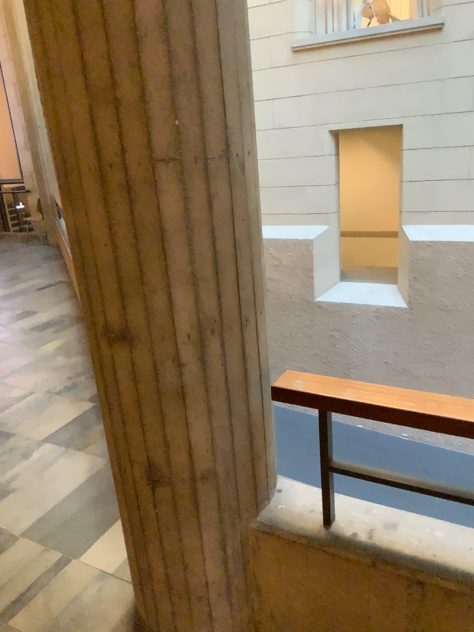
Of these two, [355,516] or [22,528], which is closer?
[355,516]

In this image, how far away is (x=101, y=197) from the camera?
1247 mm

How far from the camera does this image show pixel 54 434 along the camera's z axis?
3.07 metres

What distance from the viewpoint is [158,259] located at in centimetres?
127

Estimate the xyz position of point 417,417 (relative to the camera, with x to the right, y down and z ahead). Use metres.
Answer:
(0.44, 0.26, 1.28)

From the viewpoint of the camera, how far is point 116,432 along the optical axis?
59.1 inches

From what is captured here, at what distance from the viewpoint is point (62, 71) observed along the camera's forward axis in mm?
1188

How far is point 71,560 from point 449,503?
148 centimetres

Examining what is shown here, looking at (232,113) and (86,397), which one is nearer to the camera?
(232,113)

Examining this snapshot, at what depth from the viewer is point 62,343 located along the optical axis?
4.44 metres

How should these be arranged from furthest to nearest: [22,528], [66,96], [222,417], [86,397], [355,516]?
1. [86,397]
2. [22,528]
3. [355,516]
4. [222,417]
5. [66,96]

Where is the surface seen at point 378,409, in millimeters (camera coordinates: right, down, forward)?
(356, 253, 1316)

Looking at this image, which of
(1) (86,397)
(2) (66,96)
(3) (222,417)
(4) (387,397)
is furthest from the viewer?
(1) (86,397)

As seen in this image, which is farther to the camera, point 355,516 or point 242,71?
point 355,516

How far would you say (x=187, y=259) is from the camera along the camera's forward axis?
128cm

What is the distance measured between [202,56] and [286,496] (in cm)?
128

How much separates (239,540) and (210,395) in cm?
51

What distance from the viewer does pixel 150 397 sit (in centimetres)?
140

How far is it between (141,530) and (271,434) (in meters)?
0.49

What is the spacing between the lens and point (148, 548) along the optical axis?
1.59 m

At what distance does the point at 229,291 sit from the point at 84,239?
39cm

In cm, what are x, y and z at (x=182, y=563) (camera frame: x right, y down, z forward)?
(-16, 76, 158)

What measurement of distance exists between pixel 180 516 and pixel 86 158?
1012 millimetres
